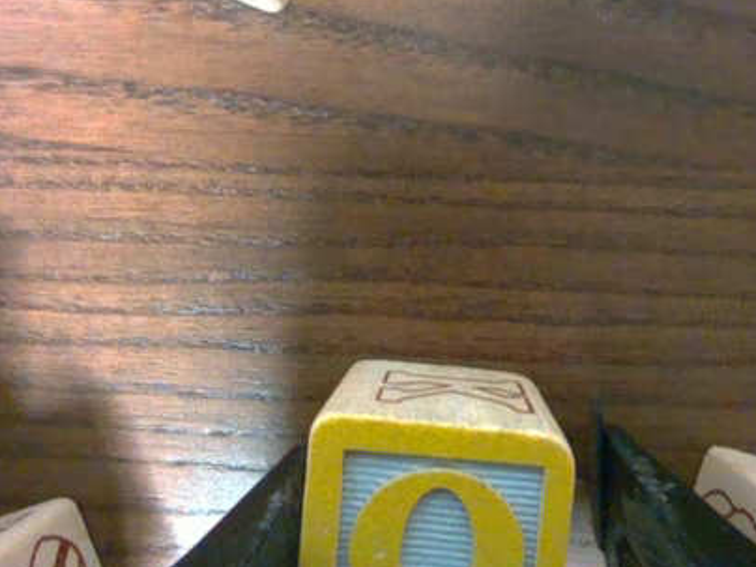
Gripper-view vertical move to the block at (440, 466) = Up
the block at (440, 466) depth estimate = 73 mm
